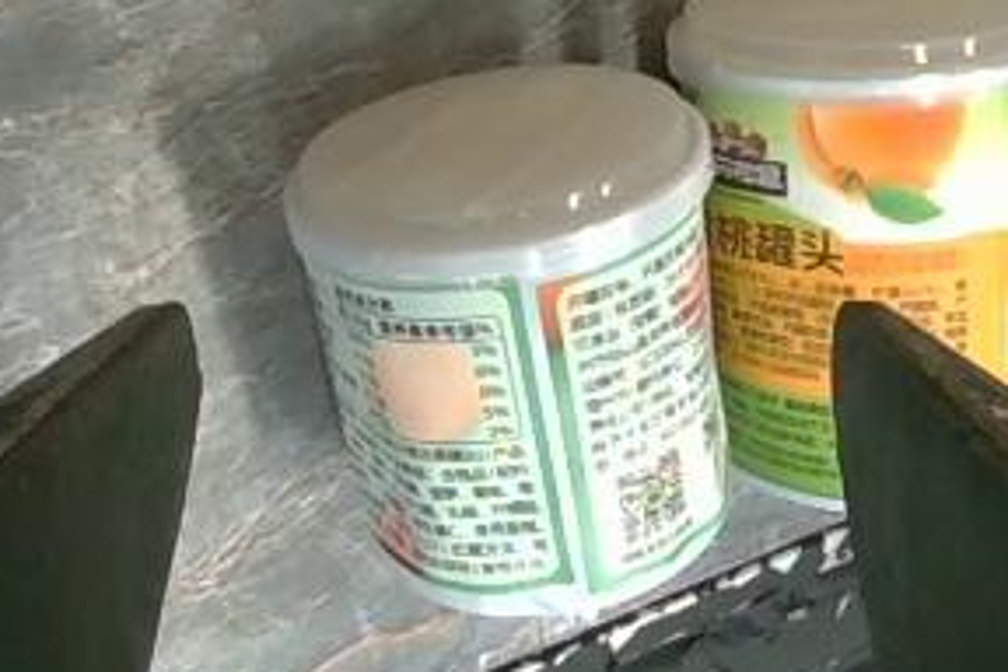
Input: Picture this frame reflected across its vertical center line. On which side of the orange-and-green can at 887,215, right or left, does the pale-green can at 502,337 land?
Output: Right
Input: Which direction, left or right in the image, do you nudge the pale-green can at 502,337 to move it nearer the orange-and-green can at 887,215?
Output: Right
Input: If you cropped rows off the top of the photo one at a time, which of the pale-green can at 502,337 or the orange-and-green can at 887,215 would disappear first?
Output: The orange-and-green can
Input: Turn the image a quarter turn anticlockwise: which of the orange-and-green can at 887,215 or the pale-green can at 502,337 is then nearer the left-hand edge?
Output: The orange-and-green can
